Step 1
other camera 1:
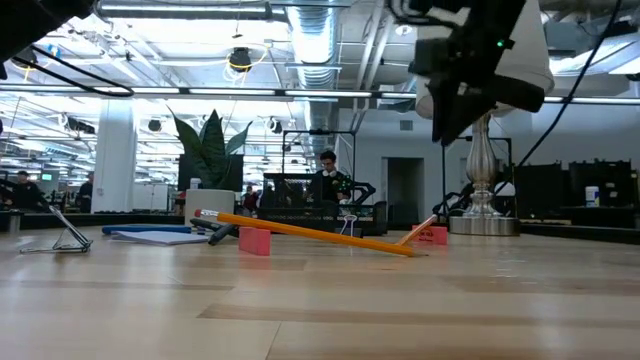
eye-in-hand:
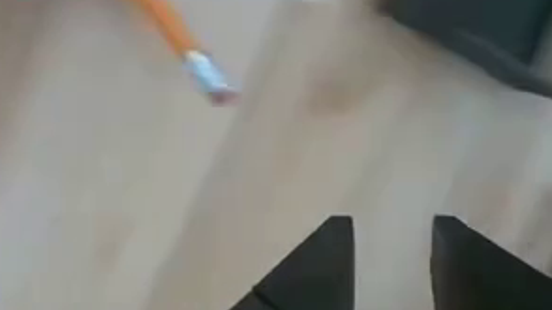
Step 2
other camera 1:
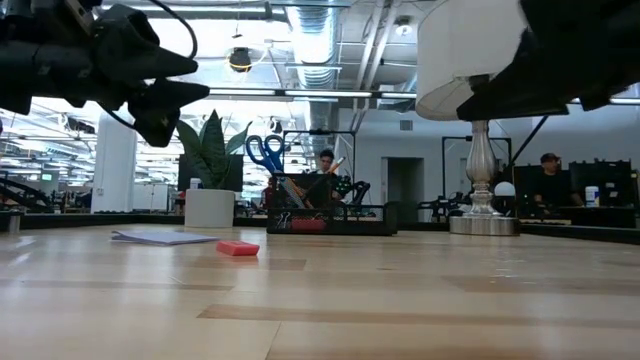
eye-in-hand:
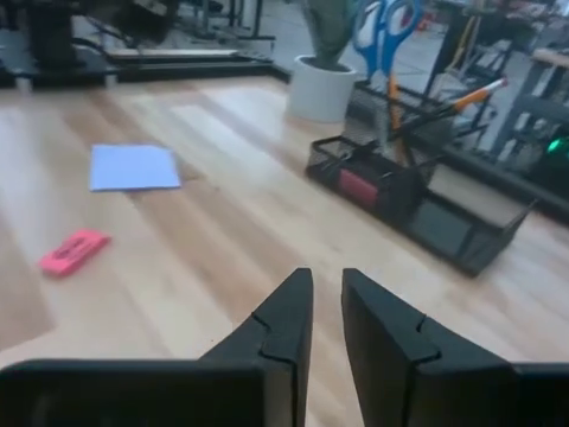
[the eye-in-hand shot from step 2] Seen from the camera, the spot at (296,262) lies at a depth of 12 inches.
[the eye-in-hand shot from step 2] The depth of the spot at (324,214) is 15 inches.
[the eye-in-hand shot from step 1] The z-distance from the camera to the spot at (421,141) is 11 inches.
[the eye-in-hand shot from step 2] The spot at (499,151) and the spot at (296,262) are 122 inches apart.
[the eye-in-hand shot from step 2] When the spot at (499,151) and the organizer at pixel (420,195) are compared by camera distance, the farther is the spot at (499,151).
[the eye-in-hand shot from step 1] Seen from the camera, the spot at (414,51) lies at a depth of 11 inches.
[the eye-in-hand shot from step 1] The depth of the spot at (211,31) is 9 inches.
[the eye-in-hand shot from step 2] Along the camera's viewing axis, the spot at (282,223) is 14 inches out.
